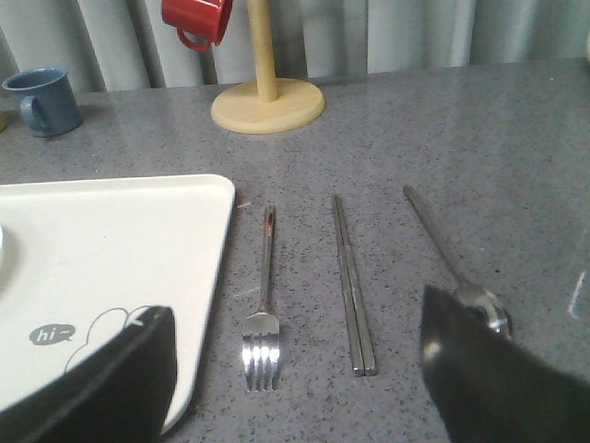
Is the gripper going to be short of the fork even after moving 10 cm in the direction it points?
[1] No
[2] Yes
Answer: [2]
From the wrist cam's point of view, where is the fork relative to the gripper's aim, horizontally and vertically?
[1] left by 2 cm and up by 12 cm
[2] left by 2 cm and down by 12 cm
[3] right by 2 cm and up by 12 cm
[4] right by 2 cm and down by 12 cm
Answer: [2]
